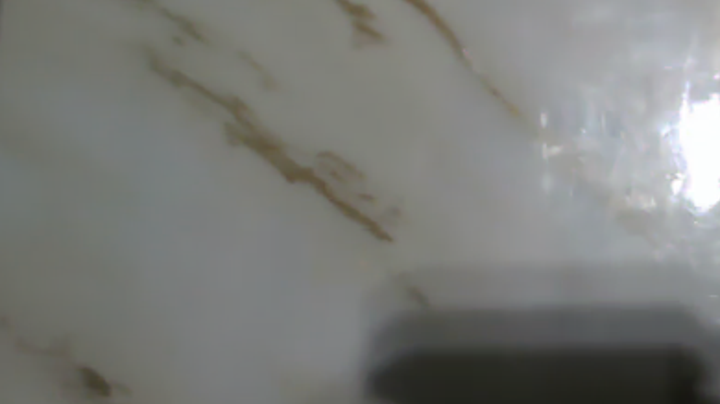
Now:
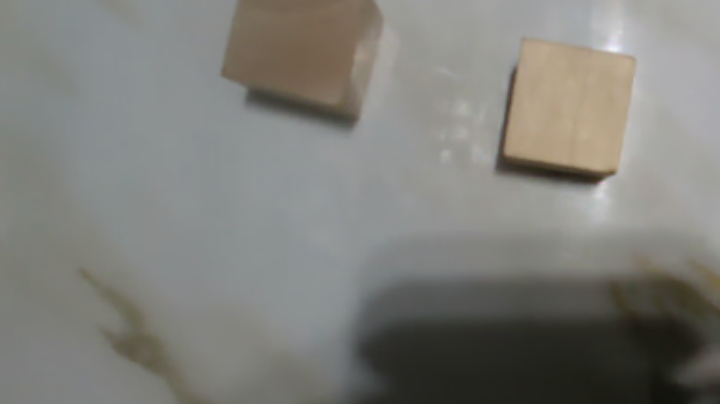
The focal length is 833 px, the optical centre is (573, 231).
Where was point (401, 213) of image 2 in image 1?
out of view
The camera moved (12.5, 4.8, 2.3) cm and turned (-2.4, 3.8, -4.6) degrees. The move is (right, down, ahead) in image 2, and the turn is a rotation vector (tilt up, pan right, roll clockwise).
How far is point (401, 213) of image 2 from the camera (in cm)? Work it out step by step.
Same point in image 1: out of view, so can't triangulate
Depth ≈ 23.5 cm
